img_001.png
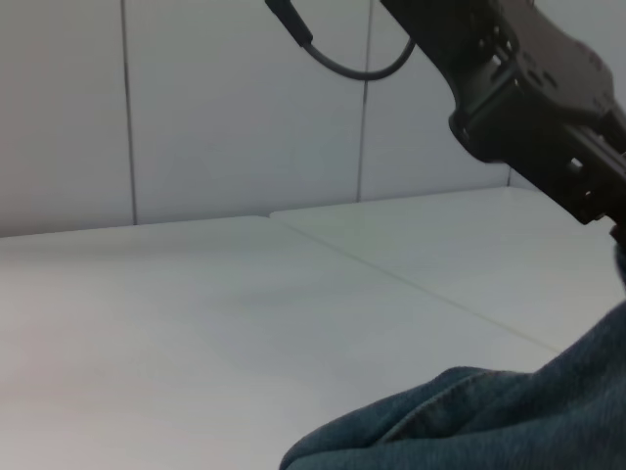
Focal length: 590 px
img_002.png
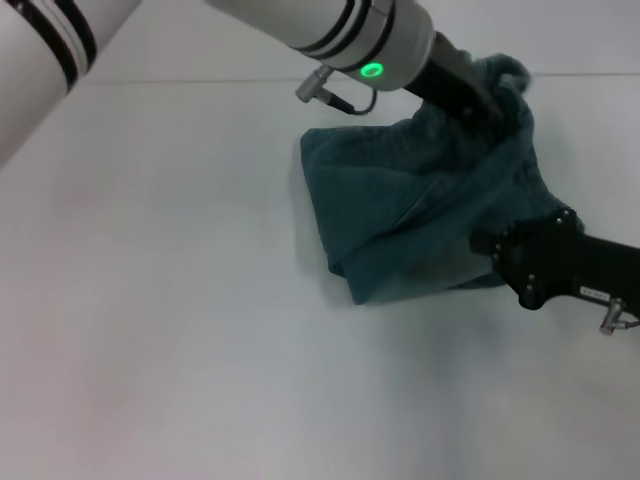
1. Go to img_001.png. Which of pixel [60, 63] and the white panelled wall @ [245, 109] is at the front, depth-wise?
Going with pixel [60, 63].
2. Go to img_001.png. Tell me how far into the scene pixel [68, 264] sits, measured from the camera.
Approximately 67.0 cm.
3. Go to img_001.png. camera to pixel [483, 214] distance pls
Maybe 101.3 cm.
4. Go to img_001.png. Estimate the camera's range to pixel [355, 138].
101.4 cm from the camera.
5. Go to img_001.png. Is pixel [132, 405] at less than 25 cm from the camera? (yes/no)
no
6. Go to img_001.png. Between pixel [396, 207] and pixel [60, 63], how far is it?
Around 57.1 cm, point to point.
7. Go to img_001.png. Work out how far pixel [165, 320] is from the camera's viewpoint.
The camera is 52.9 cm from pixel [165, 320].
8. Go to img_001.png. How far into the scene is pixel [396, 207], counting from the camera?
104.3 cm or so.
